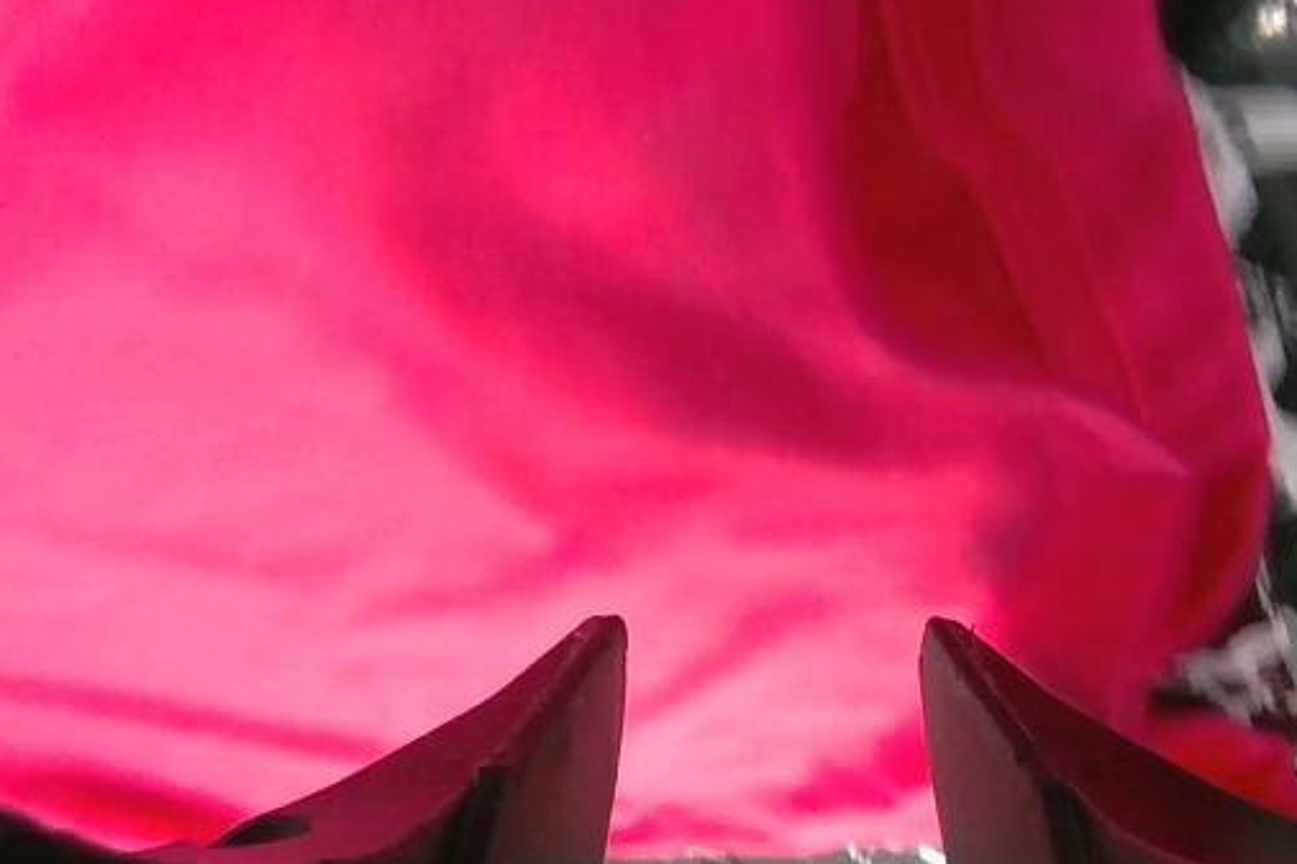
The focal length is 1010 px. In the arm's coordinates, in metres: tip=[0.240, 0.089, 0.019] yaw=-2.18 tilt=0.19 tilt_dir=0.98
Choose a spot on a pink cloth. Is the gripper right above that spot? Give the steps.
Pink cloth: at (460, 270)
Going straight down, the gripper lands at: (786, 568)
Error right in the image ≈ -0.039 m
Error up in the image ≈ 0.054 m
Image right, in the arm's axes = (cos(yaw), sin(yaw)) = (cos(-2.18), sin(-2.18)) = (-0.572, -0.820)
Image up, in the arm's axes = (-sin(yaw), cos(yaw)) = (0.820, -0.572)
Move = error right × image right + error up × image up = -0.039 × (-0.572, -0.820) + 0.054 × (0.820, -0.572) = (0.067, 0.001) m
Goal = tip + move = (0.240, 0.089) + (0.067, 0.001) = (0.307, 0.090) m
Length of the move = √(0.067² + 0.001²) = 0.067 m
Lined up (within 0.02 m)? 0.067 ≥ 0.02, so no
